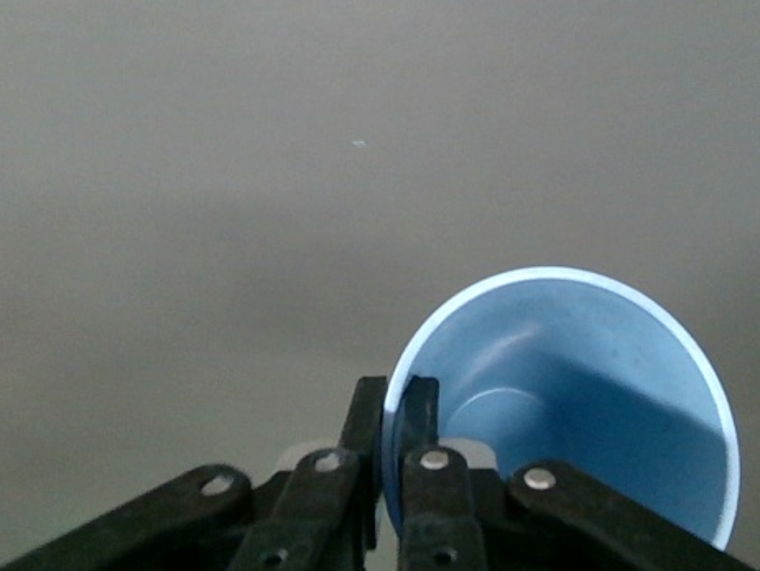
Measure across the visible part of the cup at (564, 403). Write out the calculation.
True span ≈ 8.2 cm
Edges: (387, 393), (730, 413)
Span in the image = sqrt((730 - 387)^2 + (413 - 393)^2) = 344 px
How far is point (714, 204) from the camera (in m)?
0.447
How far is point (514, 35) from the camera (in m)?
0.459
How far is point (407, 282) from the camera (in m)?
0.524
